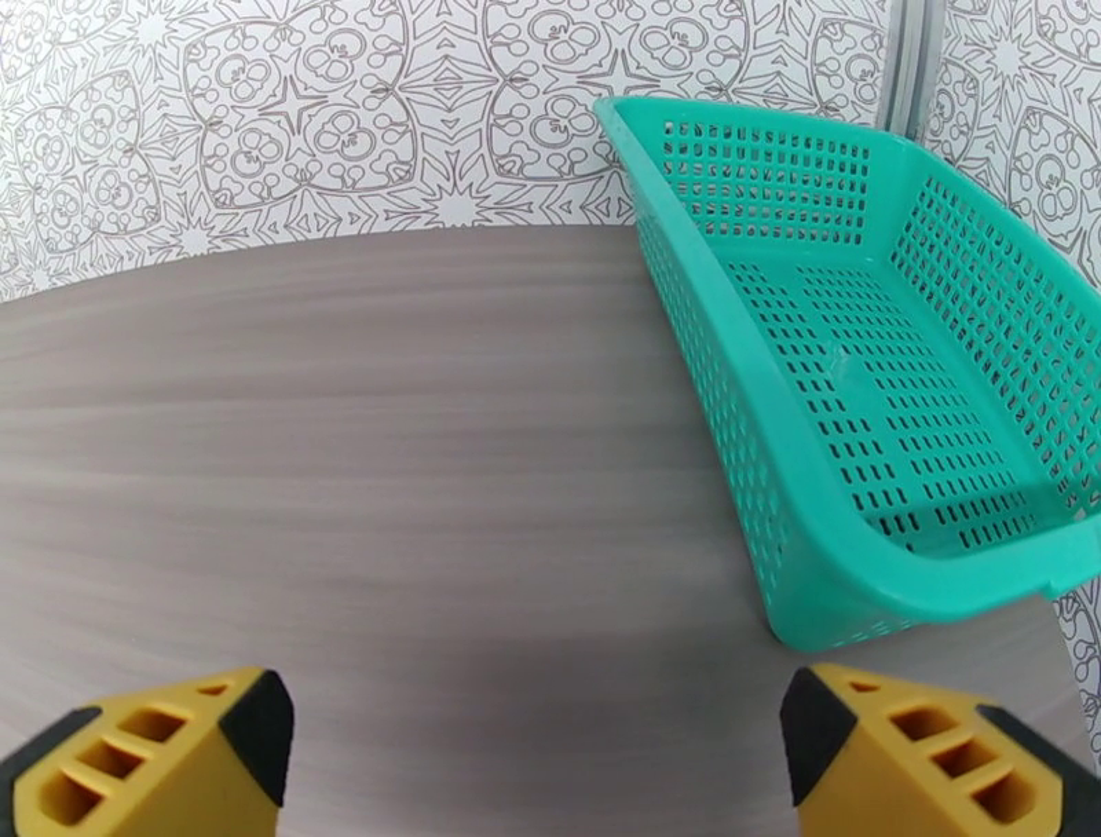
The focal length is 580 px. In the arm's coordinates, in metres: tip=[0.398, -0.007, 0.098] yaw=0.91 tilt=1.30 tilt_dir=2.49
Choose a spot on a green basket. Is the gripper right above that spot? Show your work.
Green basket: pixel (892, 347)
Where the gripper would land: (567, 796)
Gap right in the picture ≈ 0.209 m
Gap up in the picture ≈ 0.225 m
Picture right, in the arm's axes = (cos(yaw), sin(yaw)) = (cos(0.91), sin(0.91)) = (0.614, 0.790)
Picture up, in the arm's axes = (-sin(yaw), cos(yaw)) = (-0.790, 0.614)
Move = gap right × picture right + gap up × picture up = 0.209 × (0.614, 0.790) + 0.225 × (-0.790, 0.614) = (-0.049, 0.303) m
Goal = tip + move = (0.398, -0.007) + (-0.049, 0.303) = (0.349, 0.296) m
Distance to move = √((-0.049)² + 0.303²) = 0.307 m
Lined up (within 0.02 m)? 0.307 ≥ 0.02, so no
